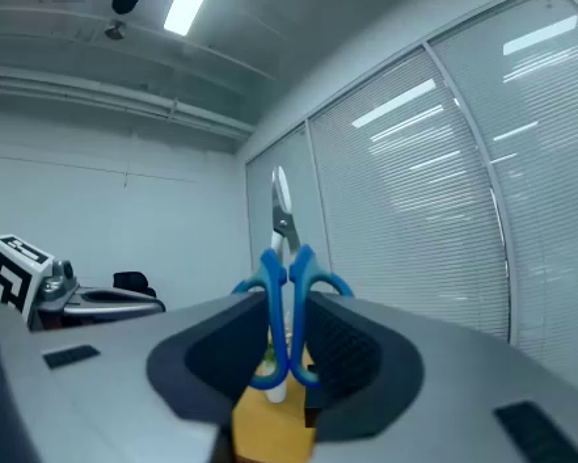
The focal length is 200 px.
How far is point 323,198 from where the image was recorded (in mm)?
1491

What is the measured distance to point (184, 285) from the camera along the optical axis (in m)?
1.90

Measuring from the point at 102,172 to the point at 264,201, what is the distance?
1.76 metres

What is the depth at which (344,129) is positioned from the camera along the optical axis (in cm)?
129.9

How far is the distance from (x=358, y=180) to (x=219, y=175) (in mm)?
1736

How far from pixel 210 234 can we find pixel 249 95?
1.90 meters

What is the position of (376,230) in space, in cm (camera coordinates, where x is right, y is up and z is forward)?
(54.5, -0.3, 118.7)

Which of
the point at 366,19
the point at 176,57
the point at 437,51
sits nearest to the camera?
the point at 437,51

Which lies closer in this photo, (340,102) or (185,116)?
(340,102)

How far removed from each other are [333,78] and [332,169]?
79.1 cm

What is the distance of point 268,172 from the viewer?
2.01m

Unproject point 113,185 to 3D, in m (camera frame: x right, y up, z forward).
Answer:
(-1.797, 0.396, 1.573)

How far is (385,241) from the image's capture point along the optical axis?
1.15 meters

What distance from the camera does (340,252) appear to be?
140.0 cm

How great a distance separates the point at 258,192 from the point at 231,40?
185.5cm

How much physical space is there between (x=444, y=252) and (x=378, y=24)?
1.65 meters

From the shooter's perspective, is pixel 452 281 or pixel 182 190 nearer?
pixel 452 281

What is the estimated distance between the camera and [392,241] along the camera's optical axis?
111.3 centimetres

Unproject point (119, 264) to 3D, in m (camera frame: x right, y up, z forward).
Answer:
(-1.603, -0.378, 1.566)

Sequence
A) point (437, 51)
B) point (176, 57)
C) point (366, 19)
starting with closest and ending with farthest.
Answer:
point (437, 51) → point (366, 19) → point (176, 57)

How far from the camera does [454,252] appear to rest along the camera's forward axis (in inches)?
33.63

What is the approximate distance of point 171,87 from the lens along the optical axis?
5.903ft

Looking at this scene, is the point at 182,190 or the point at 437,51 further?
the point at 182,190
